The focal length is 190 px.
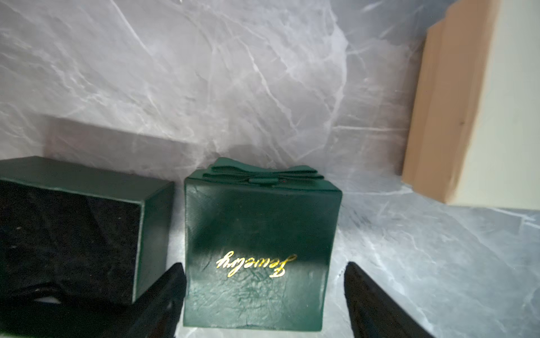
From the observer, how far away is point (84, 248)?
100 millimetres

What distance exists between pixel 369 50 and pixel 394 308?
0.118 metres

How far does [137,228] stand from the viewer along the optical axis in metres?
0.094

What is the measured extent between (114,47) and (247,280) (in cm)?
14.2

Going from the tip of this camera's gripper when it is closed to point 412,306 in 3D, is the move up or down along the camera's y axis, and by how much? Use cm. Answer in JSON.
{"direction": "down", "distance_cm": 4.6}

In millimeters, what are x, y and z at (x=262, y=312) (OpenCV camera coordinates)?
(-1, 81, 111)

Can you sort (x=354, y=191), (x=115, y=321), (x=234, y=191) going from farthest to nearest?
1. (x=354, y=191)
2. (x=234, y=191)
3. (x=115, y=321)

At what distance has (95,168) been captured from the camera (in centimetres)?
11.5

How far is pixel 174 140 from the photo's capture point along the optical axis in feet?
0.375

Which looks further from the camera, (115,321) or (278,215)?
(278,215)

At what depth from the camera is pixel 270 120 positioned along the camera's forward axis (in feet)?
0.374

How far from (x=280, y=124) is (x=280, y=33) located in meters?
0.047

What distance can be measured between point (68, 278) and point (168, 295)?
0.238 feet

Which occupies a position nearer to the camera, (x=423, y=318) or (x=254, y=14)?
(x=254, y=14)

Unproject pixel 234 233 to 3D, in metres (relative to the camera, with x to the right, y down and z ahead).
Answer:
(-0.016, 0.034, 0.102)

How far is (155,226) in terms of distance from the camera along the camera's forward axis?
10.3 centimetres

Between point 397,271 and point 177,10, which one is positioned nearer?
point 177,10

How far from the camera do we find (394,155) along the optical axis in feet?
0.393

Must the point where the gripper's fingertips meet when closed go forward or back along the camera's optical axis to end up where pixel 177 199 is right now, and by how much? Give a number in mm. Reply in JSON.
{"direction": "forward", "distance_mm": 25}

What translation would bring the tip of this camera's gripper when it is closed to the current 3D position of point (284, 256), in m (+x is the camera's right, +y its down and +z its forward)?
(0.011, -0.004, 0.009)

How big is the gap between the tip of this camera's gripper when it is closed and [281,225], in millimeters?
23

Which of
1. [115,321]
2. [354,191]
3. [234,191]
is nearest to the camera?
[115,321]

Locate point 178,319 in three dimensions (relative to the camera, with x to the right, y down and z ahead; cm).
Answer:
(-4.0, 6.8, 8.9)

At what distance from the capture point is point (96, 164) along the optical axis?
0.115 meters

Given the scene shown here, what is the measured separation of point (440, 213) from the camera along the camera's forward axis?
0.417ft

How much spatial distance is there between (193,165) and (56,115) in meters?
0.082
